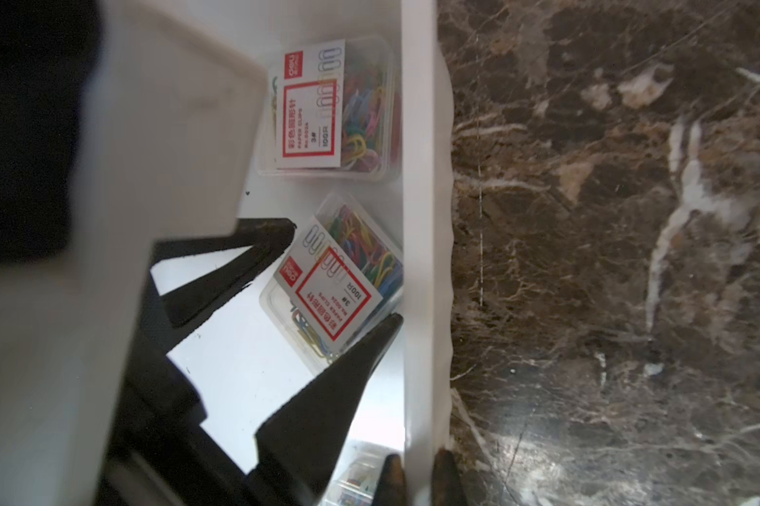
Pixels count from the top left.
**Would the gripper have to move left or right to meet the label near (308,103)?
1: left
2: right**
1

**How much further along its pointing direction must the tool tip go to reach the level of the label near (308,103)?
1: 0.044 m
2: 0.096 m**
2

